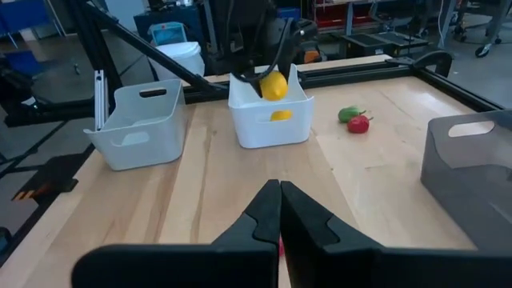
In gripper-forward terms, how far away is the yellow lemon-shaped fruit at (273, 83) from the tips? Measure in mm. roughly 350mm
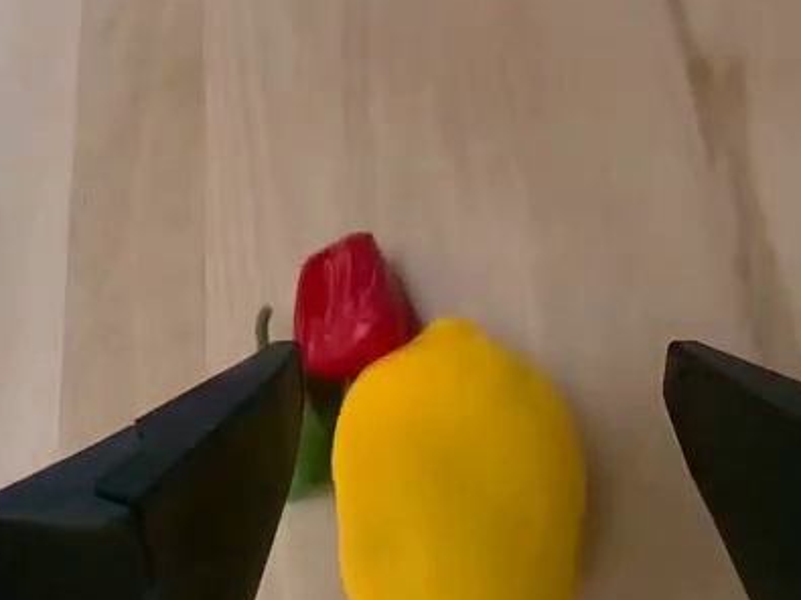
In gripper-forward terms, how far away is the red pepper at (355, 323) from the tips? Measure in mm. roughly 39mm
